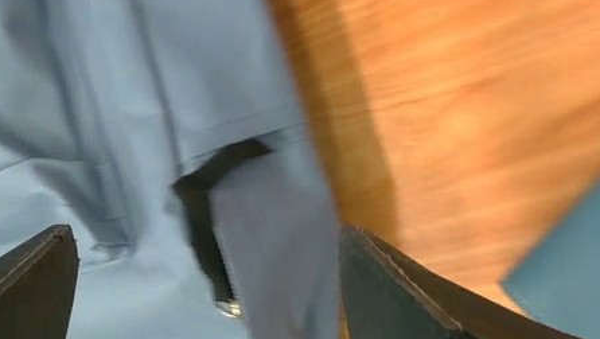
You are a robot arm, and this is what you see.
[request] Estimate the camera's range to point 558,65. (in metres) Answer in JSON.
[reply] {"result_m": 0.244}
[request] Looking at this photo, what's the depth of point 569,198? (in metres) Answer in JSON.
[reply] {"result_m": 0.245}
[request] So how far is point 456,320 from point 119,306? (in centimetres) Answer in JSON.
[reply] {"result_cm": 20.6}
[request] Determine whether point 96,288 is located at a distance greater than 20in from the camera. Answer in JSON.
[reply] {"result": false}
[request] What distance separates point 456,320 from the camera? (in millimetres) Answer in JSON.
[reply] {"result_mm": 91}
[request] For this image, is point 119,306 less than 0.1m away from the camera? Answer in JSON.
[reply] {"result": false}
